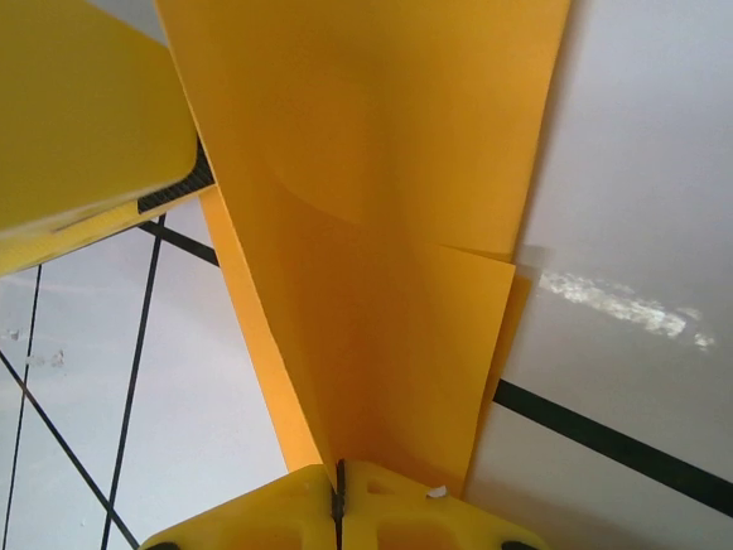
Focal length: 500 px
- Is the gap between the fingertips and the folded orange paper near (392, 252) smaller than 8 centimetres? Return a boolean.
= true
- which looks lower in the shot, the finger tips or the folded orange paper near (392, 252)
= the finger tips
